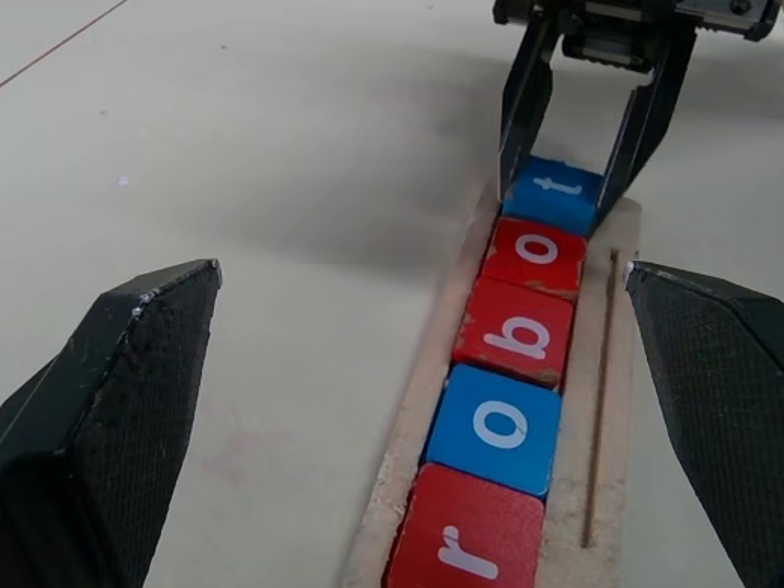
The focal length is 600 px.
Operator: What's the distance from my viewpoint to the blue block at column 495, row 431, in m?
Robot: 0.155 meters
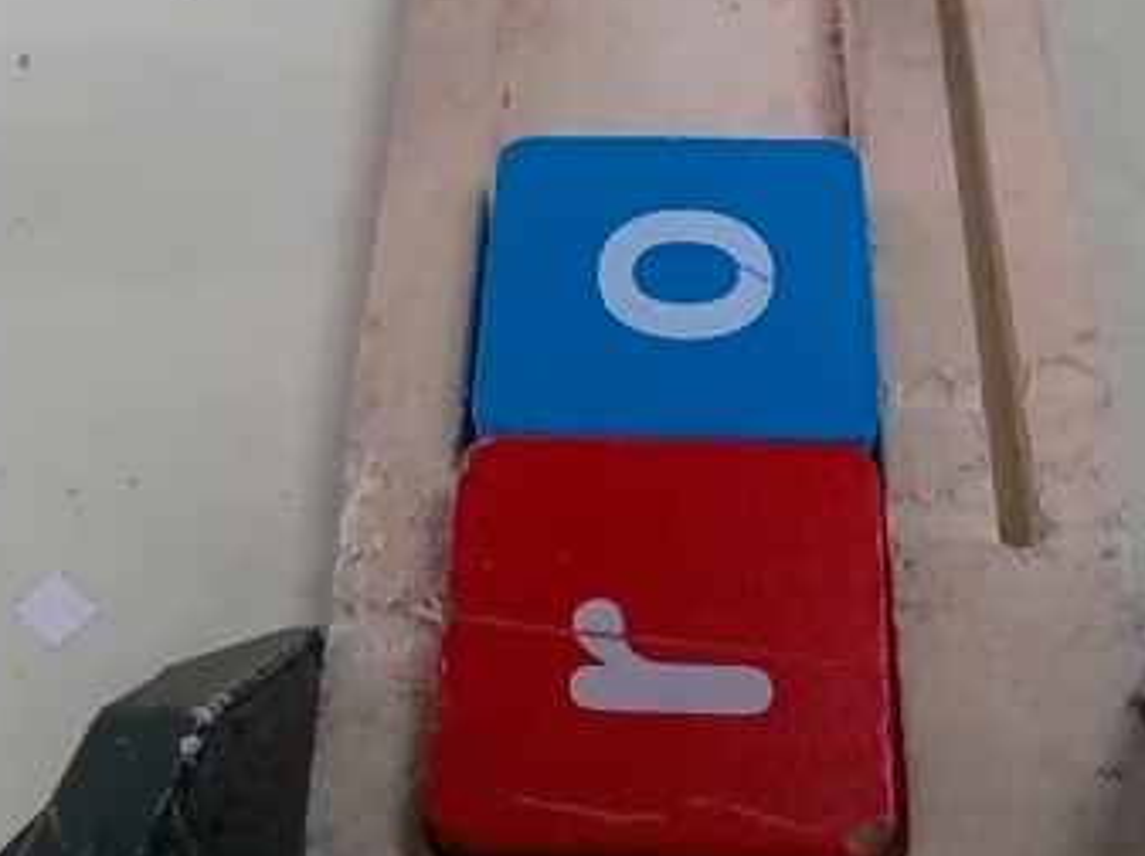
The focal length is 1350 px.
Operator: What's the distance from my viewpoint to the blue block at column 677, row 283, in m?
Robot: 0.110 meters
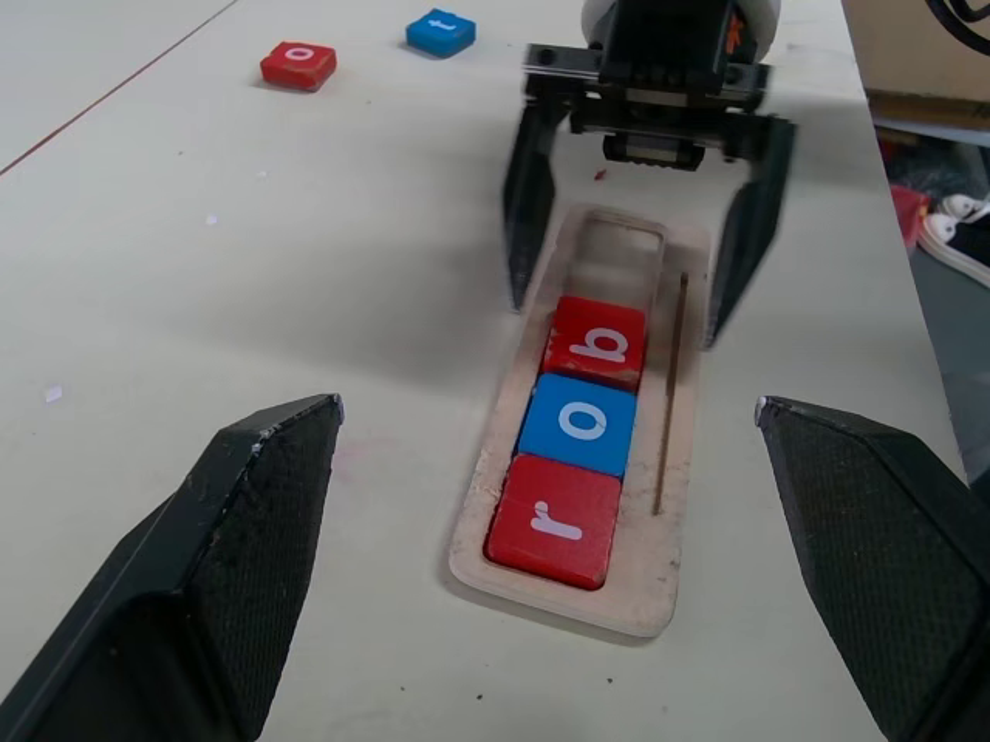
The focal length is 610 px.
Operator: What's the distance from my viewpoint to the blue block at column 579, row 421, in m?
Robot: 0.181 meters
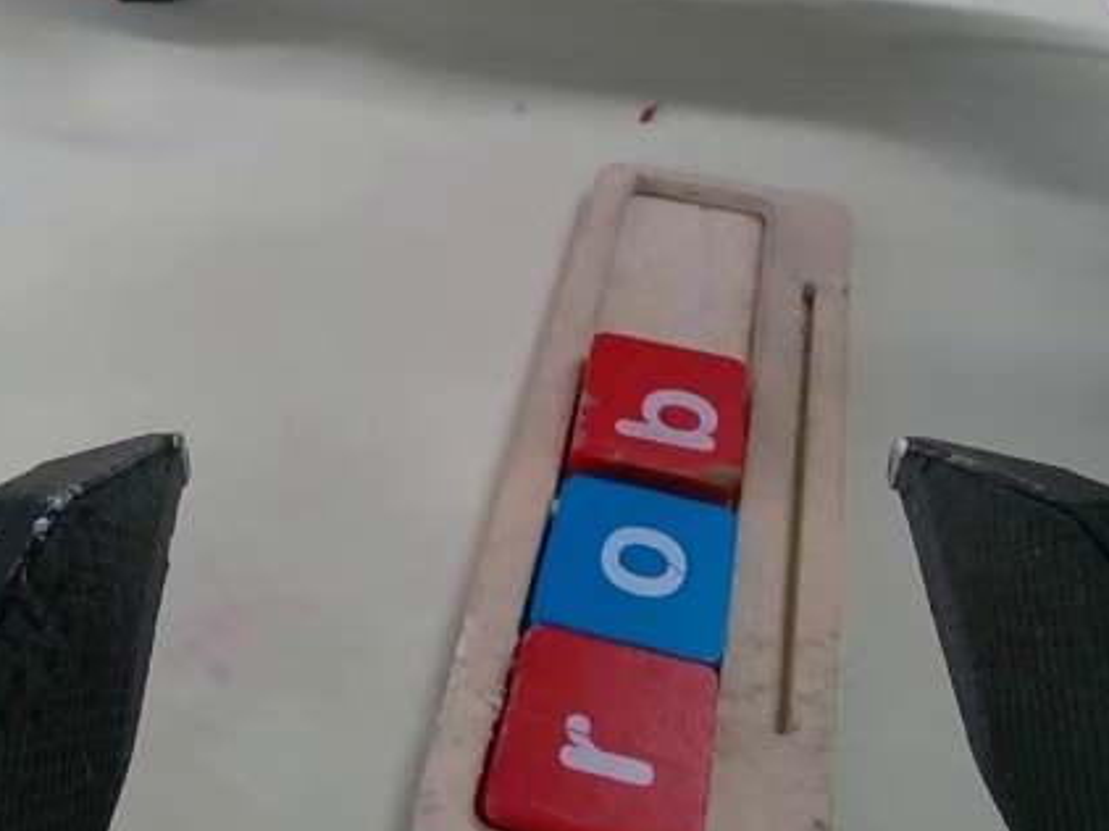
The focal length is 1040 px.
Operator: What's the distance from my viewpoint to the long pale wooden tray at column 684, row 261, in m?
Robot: 0.235 meters
